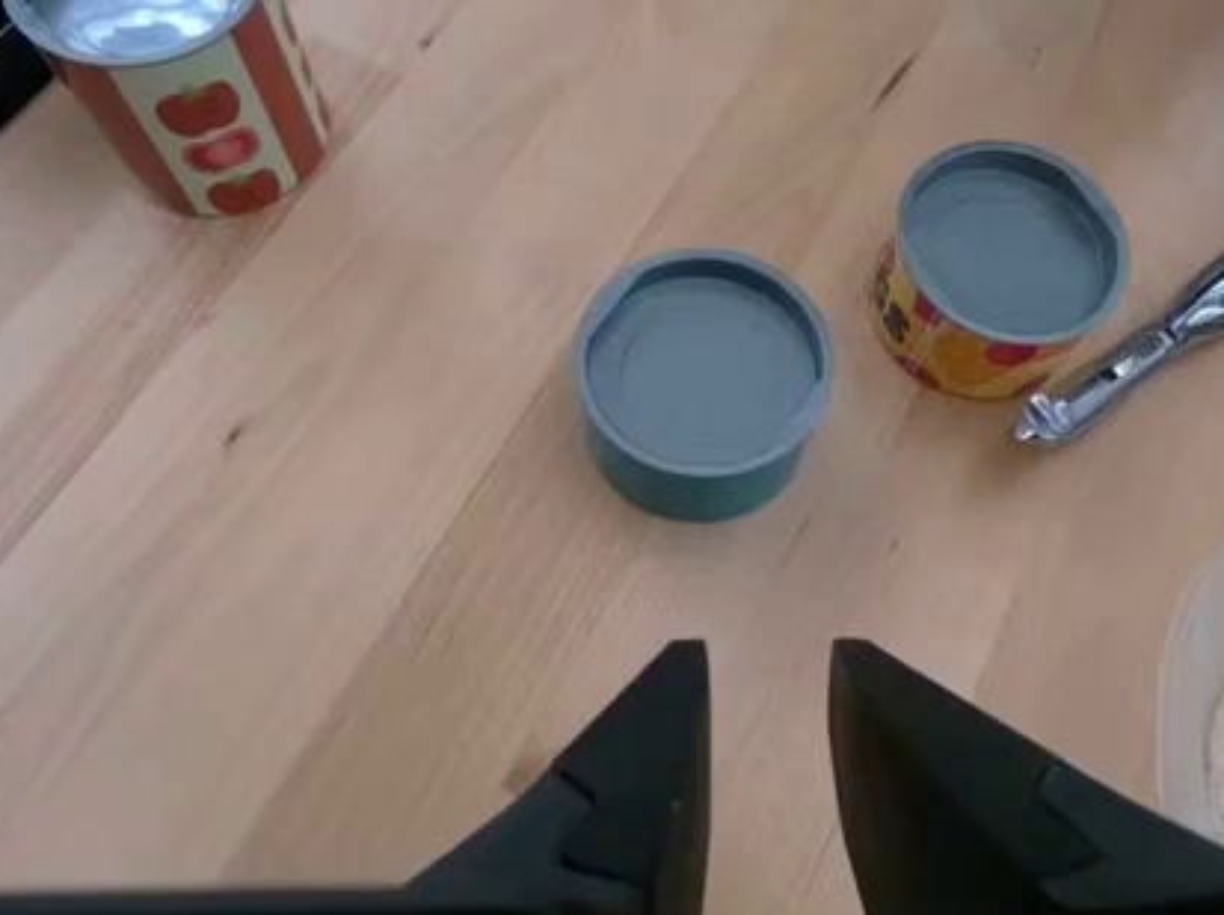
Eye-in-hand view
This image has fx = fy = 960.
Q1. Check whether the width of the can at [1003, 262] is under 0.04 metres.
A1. No

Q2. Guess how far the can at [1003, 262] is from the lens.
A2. Around 0.258 metres.

